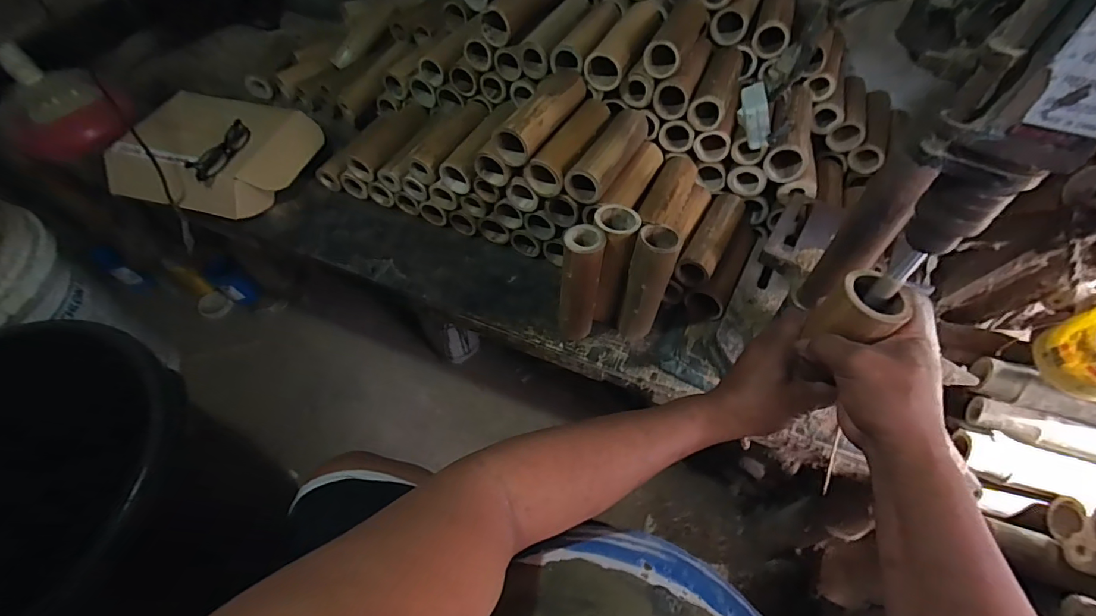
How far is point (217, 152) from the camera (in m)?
0.767
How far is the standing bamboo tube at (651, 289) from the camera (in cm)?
61.8
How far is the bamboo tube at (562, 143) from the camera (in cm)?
67.8
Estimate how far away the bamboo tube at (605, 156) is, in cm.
66.1
